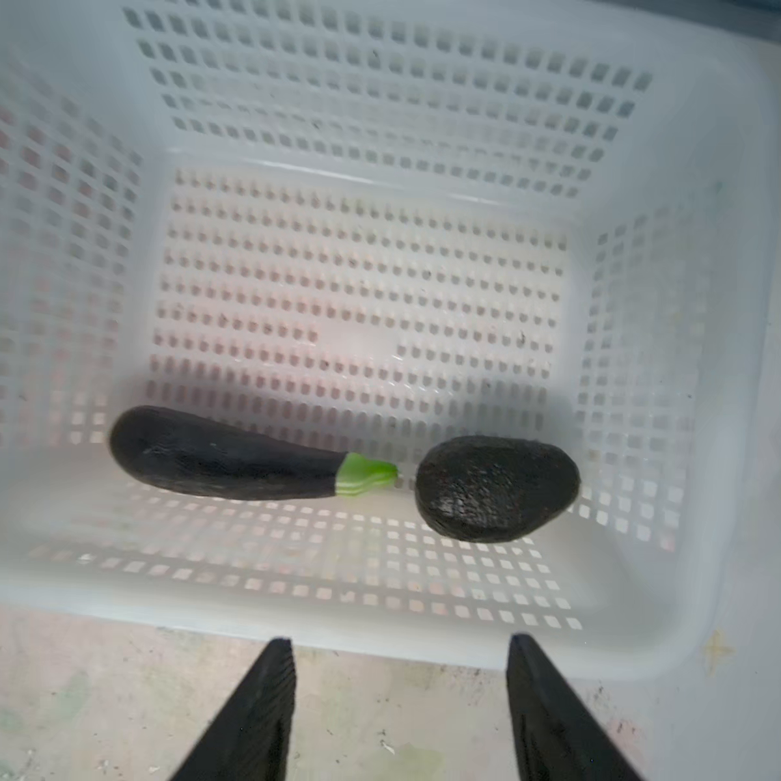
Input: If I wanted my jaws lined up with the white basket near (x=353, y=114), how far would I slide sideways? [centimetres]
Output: Left: 1.9cm.
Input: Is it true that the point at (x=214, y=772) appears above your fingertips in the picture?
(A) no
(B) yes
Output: A
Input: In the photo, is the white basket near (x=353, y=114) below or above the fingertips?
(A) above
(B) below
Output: A
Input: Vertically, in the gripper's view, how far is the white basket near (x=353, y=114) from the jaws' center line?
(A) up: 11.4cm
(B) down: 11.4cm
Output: A
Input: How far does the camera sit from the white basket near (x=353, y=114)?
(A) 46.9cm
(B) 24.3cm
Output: B
